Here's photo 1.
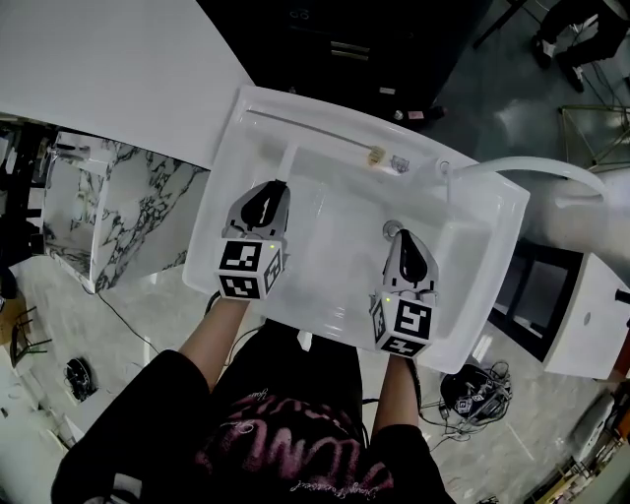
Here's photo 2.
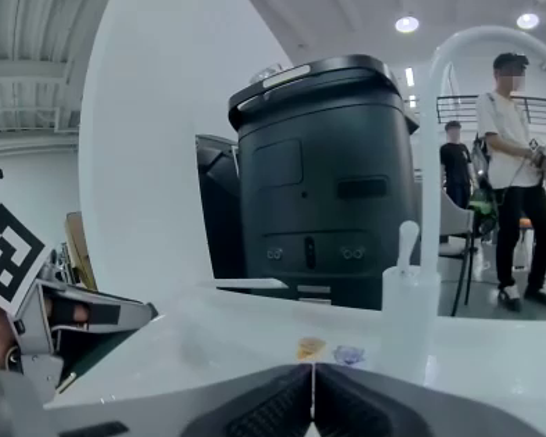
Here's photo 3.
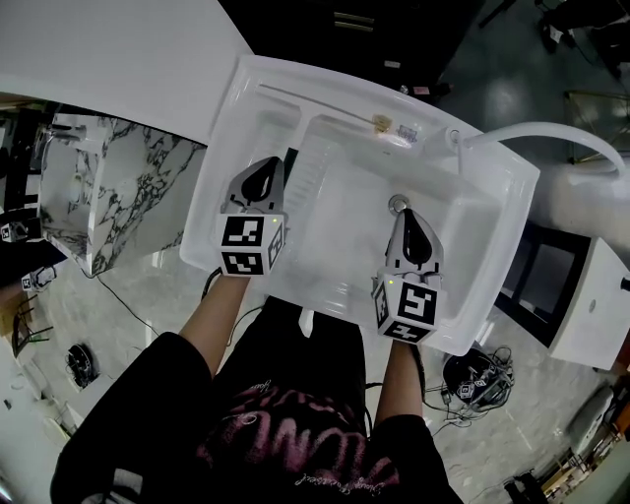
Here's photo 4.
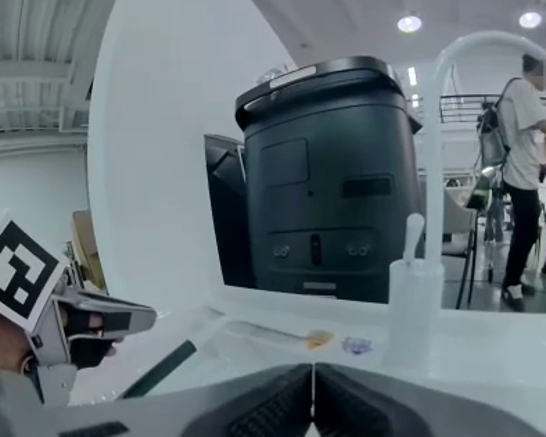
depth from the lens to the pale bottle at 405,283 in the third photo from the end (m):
0.153
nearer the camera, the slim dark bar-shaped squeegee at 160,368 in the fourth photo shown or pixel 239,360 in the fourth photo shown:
slim dark bar-shaped squeegee at 160,368 in the fourth photo shown
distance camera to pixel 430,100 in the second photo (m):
0.136
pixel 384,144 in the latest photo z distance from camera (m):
0.463
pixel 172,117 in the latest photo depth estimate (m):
0.472
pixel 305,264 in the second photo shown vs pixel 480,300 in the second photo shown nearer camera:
pixel 305,264 in the second photo shown
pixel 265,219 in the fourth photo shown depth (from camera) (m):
0.648
